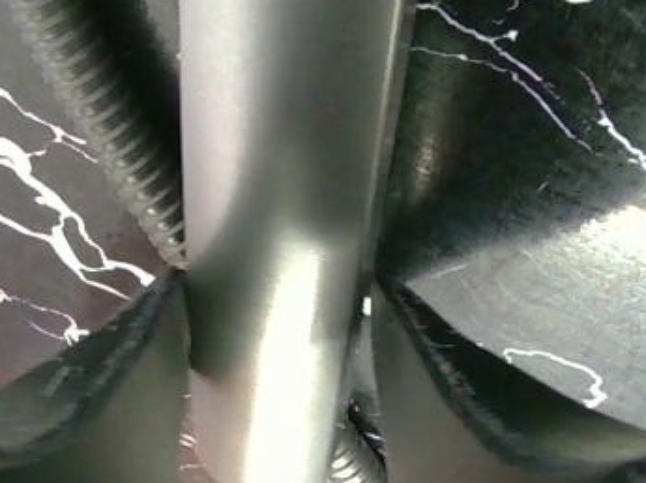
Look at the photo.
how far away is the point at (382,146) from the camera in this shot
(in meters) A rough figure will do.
~0.12 m
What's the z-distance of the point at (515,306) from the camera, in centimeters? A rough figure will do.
~14 cm
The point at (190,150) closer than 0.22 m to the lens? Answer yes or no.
Yes
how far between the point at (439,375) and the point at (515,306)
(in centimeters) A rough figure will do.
~6 cm
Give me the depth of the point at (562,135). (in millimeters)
~115 mm
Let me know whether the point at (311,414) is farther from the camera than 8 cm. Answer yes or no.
Yes
